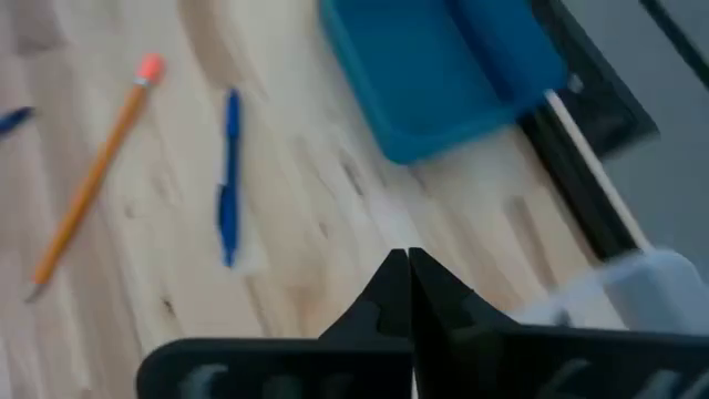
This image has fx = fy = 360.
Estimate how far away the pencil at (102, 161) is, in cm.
25.8
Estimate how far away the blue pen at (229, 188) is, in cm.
28.0
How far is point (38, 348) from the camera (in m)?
0.230
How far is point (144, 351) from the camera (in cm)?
23.3
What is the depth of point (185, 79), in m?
0.289
